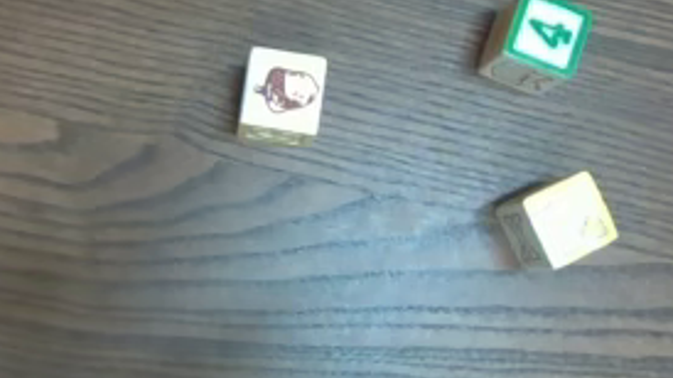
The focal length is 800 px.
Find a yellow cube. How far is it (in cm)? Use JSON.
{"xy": [556, 217], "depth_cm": 31.1}
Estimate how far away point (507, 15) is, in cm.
32.5
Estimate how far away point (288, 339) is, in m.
0.330
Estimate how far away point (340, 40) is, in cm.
34.1
